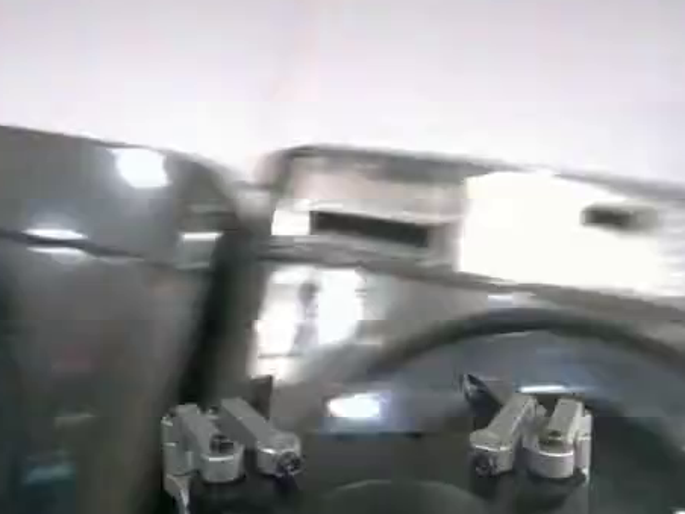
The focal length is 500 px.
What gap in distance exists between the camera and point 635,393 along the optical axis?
47.1cm

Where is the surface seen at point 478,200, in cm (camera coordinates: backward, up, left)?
(-53.8, 6.0, -14.5)

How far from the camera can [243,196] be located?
58.2 cm

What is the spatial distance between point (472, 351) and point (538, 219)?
15.5 centimetres

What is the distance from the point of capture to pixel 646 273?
493 mm

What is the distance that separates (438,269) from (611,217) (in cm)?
18.6

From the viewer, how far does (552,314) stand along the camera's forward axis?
49.6 centimetres

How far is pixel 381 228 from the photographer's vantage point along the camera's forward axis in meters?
0.549

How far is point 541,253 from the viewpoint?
512 mm

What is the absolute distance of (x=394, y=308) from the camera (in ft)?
1.711

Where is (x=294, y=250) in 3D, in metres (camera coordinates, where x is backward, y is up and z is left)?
(-0.558, 0.006, 0.053)

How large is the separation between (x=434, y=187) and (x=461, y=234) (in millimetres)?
62

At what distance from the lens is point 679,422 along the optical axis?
45.9 cm

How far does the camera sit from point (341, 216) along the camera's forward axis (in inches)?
22.02

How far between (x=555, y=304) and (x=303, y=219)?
0.917 ft

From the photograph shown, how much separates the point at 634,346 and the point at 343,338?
28.6cm

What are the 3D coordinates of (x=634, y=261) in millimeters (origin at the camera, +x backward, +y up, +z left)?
(-499, -5, -294)

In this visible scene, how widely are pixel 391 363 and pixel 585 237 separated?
9.37 inches
